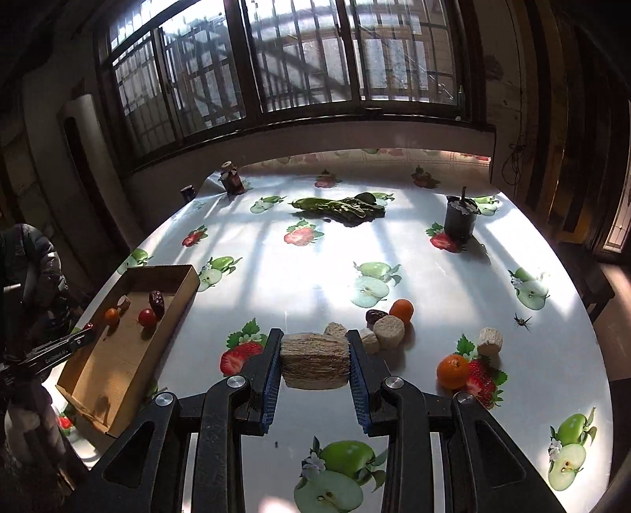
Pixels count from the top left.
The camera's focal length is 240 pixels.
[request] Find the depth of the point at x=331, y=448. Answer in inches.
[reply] The z-distance from the camera to the point at x=331, y=448 is 7.1 inches.
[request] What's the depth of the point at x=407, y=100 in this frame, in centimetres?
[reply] The point at x=407, y=100 sits 98.3 centimetres from the camera.
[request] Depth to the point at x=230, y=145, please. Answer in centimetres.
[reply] The depth of the point at x=230, y=145 is 125.9 centimetres.
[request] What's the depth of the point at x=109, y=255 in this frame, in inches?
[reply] In this image, the depth of the point at x=109, y=255 is roughly 62.4 inches.
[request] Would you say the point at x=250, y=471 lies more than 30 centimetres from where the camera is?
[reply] No.
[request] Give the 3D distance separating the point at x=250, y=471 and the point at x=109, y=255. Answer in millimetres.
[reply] In the real scene, the point at x=250, y=471 and the point at x=109, y=255 are separated by 2262 millimetres, point to point.
